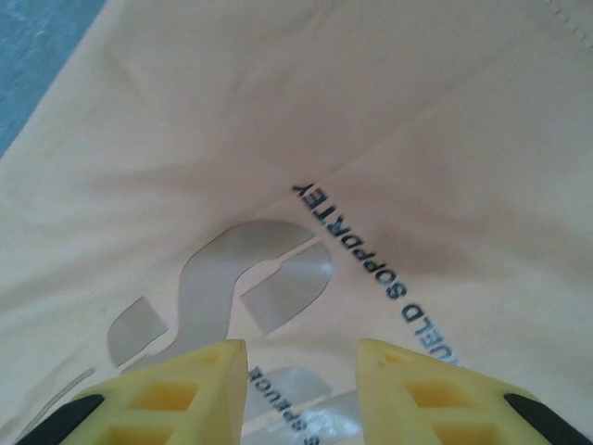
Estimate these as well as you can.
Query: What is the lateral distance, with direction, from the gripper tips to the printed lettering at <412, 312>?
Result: 3.5 cm to the right
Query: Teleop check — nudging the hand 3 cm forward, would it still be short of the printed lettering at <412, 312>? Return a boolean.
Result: False
